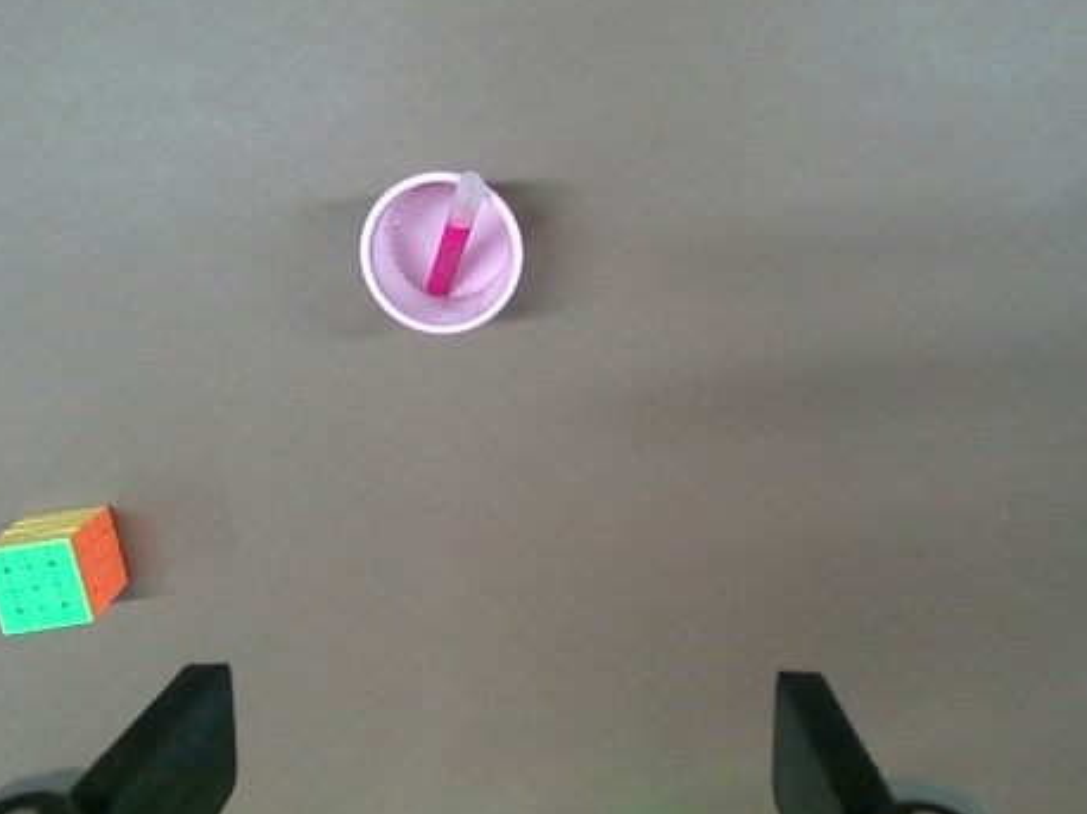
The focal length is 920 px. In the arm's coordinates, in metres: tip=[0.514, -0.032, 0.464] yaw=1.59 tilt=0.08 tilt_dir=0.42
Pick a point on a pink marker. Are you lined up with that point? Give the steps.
Pink marker: pixel (473, 188)
Going straight down, the gripper lands at: (524, 356)
Gap right in the image ≈ -0.026 m
Gap up in the image ≈ 0.110 m
Image right, in the arm's axes = (cos(yaw), sin(yaw)) = (cos(1.59), sin(1.59)) = (-0.019, 1.000)
Image up, in the arm's axes = (-sin(yaw), cos(yaw)) = (-1.000, -0.019)
Move = gap right * image right + gap up * image up = -0.026 * (-0.019, 1.000) + 0.110 * (-1.000, -0.019) = (-0.110, -0.028) m
Goal = tip + move = (0.514, -0.032) + (-0.110, -0.028) = (0.404, -0.060) m
Length of the move = sqrt((-0.110)^2 + (-0.028)^2) = 0.114 m
Lined up (within 0.02 m)? 0.114 >= 0.02, so no
